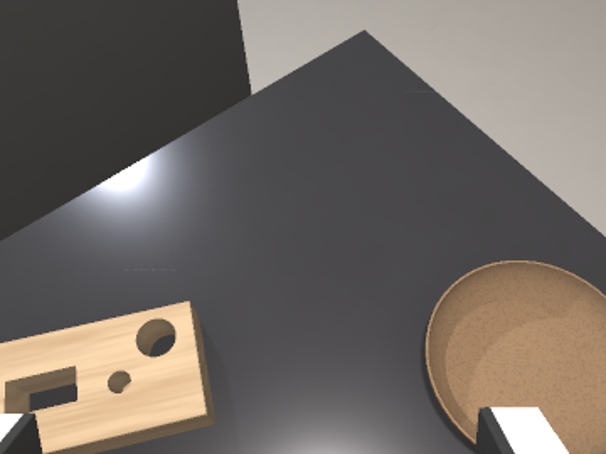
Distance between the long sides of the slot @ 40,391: 0.02 m
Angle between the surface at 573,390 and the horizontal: 0 degrees
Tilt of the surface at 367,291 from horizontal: 0 degrees
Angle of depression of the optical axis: 61 degrees
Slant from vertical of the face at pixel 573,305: 37 degrees
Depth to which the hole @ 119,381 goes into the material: 0.03 m
